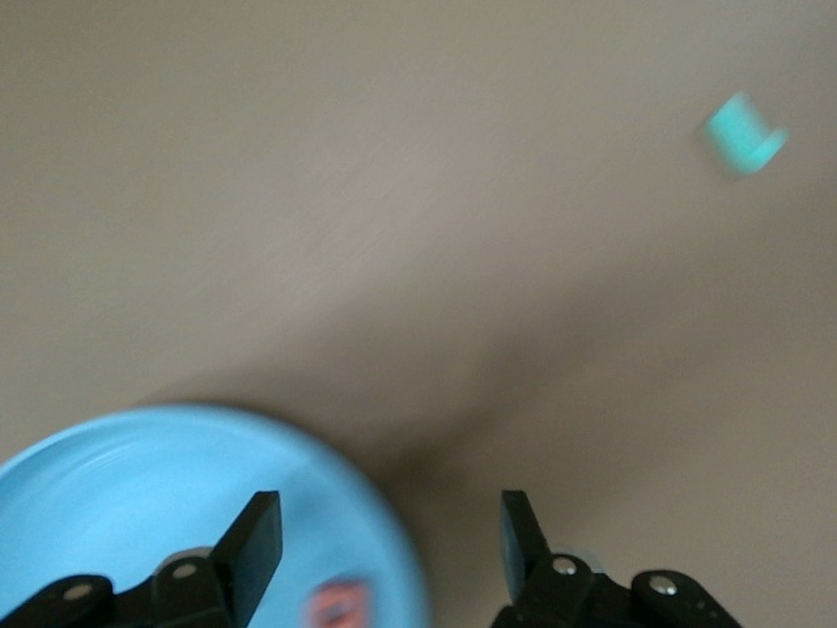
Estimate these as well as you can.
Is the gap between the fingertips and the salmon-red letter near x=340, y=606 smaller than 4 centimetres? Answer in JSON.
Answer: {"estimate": false}
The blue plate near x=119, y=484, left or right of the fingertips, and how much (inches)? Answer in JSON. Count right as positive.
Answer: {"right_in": -4.7}
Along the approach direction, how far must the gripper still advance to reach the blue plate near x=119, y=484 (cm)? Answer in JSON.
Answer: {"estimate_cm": 4.9}
